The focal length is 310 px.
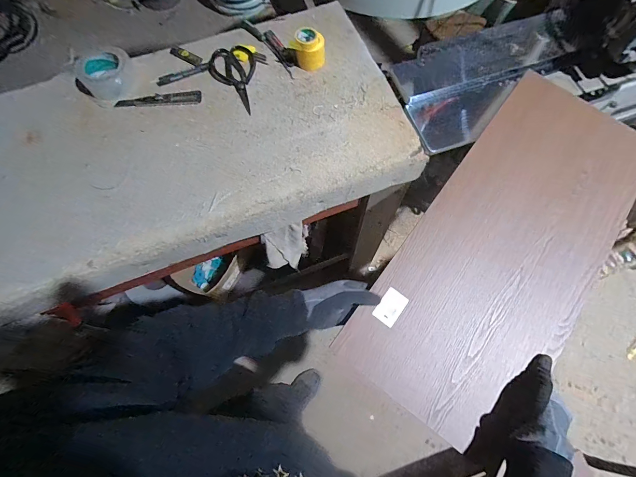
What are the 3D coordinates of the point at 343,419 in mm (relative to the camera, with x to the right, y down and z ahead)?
(117, 801, 1362)

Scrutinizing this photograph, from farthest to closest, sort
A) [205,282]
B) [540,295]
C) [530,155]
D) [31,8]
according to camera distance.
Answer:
1. [31,8]
2. [205,282]
3. [530,155]
4. [540,295]

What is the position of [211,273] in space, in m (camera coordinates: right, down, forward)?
(-0.406, 0.134, 1.203)

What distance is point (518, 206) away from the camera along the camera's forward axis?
1.978ft

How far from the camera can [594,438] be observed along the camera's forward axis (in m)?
1.333

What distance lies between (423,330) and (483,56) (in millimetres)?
687

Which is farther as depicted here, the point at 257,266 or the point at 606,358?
the point at 606,358

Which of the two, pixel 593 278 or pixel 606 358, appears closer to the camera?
pixel 593 278

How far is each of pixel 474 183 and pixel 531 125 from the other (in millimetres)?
205

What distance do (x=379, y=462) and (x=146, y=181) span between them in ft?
4.616

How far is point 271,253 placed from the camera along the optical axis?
87.1 centimetres

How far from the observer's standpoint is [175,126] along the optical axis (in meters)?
0.708

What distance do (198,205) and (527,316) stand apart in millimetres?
660

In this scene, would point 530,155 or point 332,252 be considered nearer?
point 530,155

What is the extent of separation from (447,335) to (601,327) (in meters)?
1.522

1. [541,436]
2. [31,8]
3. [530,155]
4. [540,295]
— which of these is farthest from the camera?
[31,8]

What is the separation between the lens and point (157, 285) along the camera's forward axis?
1.182 meters

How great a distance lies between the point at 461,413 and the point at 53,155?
1.068 meters

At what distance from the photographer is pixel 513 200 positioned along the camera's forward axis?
608mm

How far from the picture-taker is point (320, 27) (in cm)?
77.2

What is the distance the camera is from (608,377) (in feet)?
4.675

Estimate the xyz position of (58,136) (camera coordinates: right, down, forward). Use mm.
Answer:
(-621, -244, 767)

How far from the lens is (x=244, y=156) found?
67.4cm
